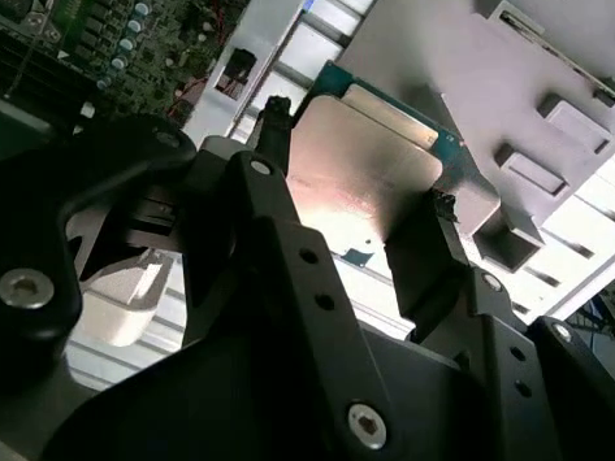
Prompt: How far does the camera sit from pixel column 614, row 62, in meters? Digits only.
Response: 0.349

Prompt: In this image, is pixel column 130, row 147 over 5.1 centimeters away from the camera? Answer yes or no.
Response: yes

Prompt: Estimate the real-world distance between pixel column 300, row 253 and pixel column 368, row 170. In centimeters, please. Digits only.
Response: 6.1

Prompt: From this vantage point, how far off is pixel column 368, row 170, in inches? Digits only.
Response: 5.6

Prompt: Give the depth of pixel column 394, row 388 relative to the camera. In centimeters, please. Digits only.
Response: 7.9

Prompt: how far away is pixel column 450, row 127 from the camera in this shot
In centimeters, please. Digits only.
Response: 31.0

